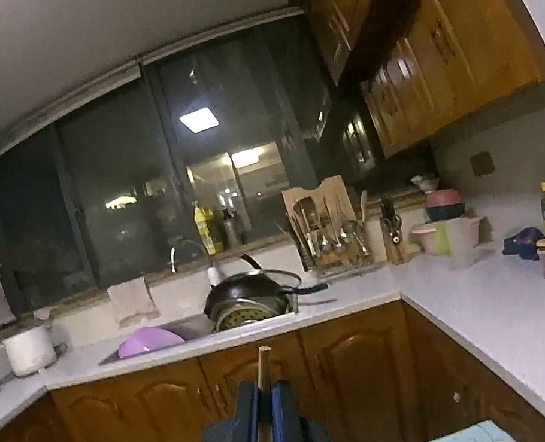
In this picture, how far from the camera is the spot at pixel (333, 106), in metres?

1.87 m.

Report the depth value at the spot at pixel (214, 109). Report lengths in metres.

1.90 m.

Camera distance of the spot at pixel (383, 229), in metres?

1.53 m.

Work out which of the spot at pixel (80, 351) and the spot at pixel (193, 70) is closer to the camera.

The spot at pixel (80, 351).

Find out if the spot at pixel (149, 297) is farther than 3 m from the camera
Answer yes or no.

No.

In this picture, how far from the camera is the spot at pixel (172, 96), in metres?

1.92 m.

